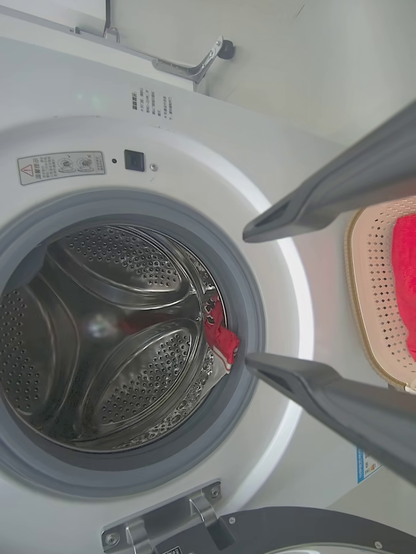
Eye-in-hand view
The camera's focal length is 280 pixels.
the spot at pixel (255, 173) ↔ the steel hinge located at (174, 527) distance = 0.447 m
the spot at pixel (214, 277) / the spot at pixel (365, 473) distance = 0.433 m
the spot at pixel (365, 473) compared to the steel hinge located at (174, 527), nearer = the steel hinge located at (174, 527)
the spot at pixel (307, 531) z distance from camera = 0.263 m
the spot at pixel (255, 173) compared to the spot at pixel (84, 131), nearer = the spot at pixel (84, 131)
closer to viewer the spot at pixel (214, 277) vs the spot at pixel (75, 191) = the spot at pixel (75, 191)
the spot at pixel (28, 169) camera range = 0.266 m
